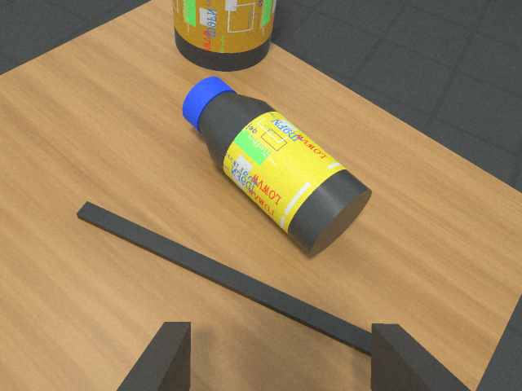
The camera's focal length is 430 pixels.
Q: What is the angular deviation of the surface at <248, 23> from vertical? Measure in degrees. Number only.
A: 0
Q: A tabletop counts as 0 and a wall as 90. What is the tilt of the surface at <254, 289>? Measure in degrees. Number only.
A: 0
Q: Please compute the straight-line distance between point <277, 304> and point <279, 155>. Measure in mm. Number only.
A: 69
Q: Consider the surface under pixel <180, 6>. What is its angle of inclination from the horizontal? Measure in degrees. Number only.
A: 90
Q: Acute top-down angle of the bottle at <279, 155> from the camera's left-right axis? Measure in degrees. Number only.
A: 47
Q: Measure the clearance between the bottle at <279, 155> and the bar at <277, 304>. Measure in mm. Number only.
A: 21
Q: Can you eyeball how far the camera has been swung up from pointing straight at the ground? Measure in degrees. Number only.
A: 35
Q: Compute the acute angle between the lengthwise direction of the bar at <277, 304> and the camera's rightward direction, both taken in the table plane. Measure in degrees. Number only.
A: 24
